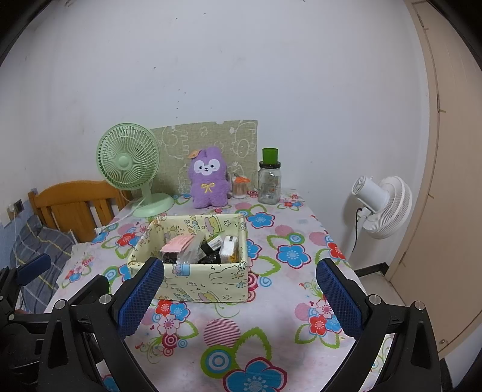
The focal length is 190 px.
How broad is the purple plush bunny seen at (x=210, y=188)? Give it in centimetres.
About 12.3 cm
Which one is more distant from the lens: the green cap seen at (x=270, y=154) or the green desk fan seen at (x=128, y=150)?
The green cap
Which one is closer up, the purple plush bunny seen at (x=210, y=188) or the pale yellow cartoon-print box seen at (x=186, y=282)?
The pale yellow cartoon-print box
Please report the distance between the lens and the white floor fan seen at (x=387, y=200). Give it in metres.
About 0.581 m
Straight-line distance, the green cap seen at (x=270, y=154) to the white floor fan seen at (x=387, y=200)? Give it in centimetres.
About 52.5 cm
